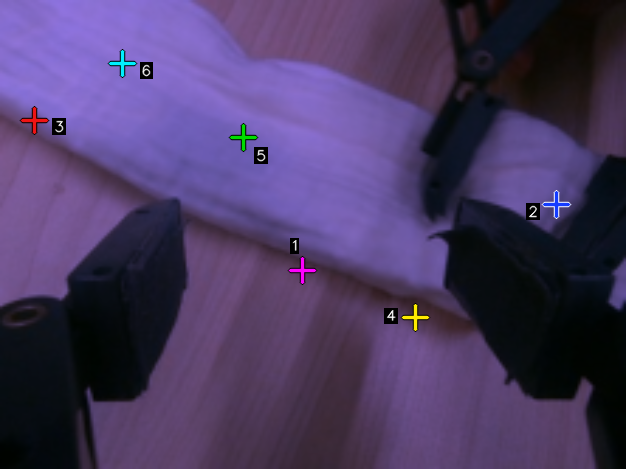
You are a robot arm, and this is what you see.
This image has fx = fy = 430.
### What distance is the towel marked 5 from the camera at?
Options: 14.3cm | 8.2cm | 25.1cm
14.3cm

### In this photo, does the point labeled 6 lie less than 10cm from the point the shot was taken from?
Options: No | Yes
No

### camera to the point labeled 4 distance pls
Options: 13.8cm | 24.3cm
13.8cm

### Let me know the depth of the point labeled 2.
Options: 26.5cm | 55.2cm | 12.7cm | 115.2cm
12.7cm

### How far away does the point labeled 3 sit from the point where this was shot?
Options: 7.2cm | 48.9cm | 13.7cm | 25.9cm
13.7cm

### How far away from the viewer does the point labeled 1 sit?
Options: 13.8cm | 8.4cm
13.8cm

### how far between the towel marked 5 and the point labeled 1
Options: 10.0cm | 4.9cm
4.9cm

